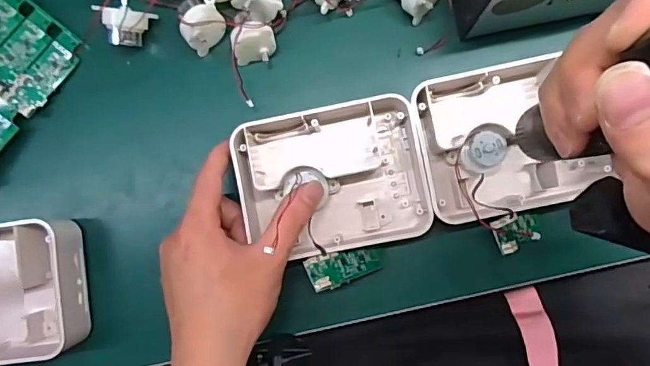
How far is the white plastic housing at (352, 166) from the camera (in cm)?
35.3
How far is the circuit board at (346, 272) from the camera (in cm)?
34.2
